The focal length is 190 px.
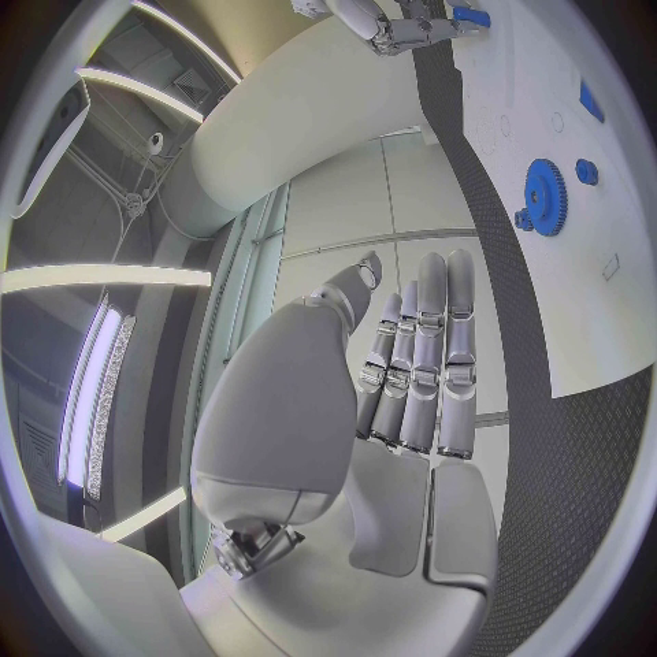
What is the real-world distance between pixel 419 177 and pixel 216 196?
1834 mm

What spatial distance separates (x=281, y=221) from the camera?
1.943 metres

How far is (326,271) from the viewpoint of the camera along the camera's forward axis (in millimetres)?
1401

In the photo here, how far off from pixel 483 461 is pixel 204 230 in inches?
118.73

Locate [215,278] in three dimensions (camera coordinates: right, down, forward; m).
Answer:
(-1.172, -0.428, 1.659)

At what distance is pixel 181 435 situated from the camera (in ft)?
4.129

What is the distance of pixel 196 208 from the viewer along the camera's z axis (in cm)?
150.2

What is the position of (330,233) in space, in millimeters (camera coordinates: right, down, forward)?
(-4, -646, 1461)

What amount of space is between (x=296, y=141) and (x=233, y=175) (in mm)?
635

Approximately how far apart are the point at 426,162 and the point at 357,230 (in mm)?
781

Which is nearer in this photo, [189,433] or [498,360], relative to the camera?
[498,360]

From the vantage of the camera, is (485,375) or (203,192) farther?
(203,192)

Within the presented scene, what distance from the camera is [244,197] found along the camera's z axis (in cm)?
152.6

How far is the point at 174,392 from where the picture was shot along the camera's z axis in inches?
56.00

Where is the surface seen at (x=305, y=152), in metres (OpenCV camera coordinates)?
(-0.192, -1.091, 1.174)

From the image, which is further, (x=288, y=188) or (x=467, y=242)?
(x=288, y=188)

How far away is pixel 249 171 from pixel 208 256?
3.442 ft

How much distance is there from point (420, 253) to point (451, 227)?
11.00 inches

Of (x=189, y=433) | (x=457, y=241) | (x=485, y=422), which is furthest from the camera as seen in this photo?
(x=189, y=433)

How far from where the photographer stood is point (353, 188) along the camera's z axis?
1.439m

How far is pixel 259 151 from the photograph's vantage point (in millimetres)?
1138

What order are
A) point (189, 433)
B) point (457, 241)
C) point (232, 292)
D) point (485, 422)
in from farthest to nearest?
1. point (232, 292)
2. point (189, 433)
3. point (457, 241)
4. point (485, 422)

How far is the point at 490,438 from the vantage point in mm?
754
